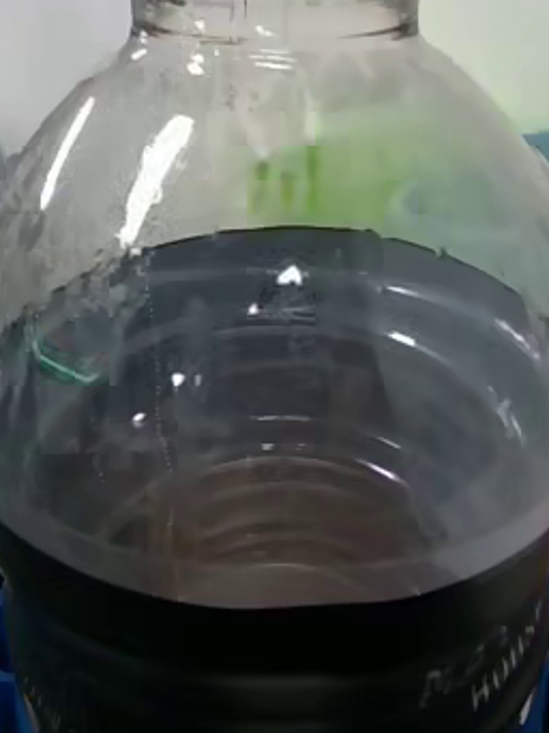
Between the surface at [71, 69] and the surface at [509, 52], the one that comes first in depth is the surface at [509, 52].
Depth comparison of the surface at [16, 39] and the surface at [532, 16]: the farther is the surface at [16, 39].
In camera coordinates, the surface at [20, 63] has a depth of 154 centimetres.
